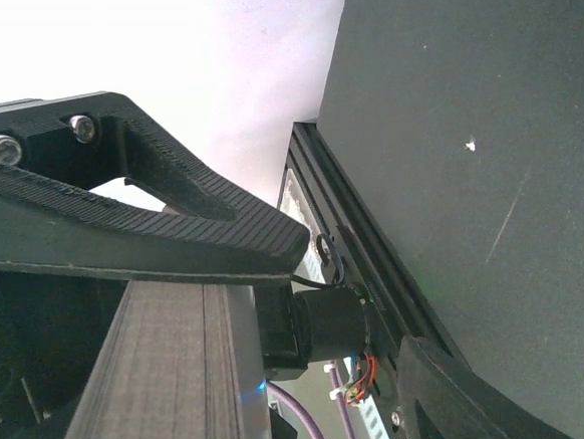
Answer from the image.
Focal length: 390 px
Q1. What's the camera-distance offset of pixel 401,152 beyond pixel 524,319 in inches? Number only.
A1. 4.2

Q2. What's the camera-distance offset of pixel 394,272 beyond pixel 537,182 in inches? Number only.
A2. 5.0

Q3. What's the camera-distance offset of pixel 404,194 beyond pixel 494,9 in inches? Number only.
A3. 3.5

